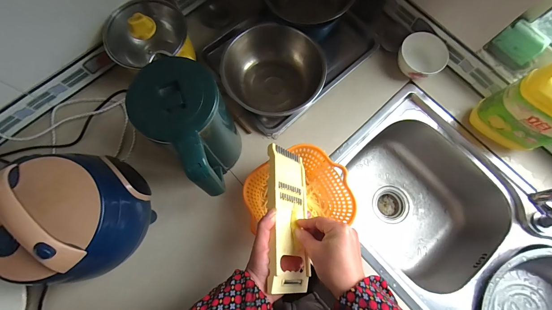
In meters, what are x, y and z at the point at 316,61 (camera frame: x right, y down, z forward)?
(0.091, -0.208, 0.575)

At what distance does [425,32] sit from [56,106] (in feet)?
2.932

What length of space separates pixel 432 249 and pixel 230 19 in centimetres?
83.4

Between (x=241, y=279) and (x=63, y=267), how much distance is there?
0.814ft

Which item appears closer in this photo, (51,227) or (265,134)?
(51,227)

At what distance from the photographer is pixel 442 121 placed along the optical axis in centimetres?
64.8

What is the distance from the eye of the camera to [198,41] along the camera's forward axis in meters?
0.660

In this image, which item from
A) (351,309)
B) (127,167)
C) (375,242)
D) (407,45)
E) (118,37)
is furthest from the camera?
(375,242)

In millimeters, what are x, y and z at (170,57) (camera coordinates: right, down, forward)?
(-160, -148, 392)

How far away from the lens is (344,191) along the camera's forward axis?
0.526 m

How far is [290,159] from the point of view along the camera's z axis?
19.41 inches

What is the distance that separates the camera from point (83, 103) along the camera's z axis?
629mm

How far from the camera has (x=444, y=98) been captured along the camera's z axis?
690 millimetres

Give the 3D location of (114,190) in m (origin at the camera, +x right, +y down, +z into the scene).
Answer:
(-0.267, 0.059, 0.429)

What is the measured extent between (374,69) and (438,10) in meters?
0.184

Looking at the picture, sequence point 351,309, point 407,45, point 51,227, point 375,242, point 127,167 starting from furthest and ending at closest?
point 375,242 → point 407,45 → point 127,167 → point 51,227 → point 351,309

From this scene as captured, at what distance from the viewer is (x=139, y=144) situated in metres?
0.572

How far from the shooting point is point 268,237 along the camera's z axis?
0.400 metres

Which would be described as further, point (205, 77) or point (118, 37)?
point (118, 37)

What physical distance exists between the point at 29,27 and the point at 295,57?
0.567 meters

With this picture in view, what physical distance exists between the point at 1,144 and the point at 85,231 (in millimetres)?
406

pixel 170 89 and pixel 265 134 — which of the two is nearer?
pixel 170 89

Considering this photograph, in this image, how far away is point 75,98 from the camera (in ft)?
2.046
